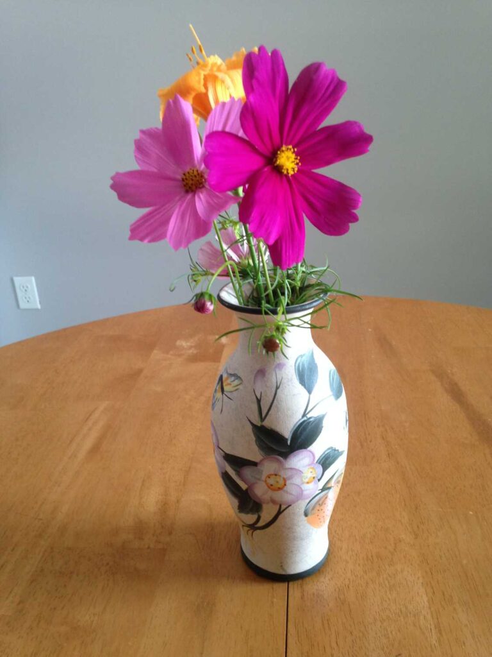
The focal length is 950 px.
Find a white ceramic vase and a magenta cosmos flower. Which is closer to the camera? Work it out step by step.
White ceramic vase: pixel (280, 445), depth ≈ 52.5 cm
Magenta cosmos flower: pixel (287, 154), depth ≈ 46.0 cm
Comparison: 46.0 < 52.5
Answer: magenta cosmos flower
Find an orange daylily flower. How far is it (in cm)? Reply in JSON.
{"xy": [207, 81], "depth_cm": 47.0}
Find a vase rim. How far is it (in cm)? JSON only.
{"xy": [234, 305], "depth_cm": 51.2}
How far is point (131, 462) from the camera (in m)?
0.683
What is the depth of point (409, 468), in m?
0.661
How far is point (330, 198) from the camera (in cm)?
46.3
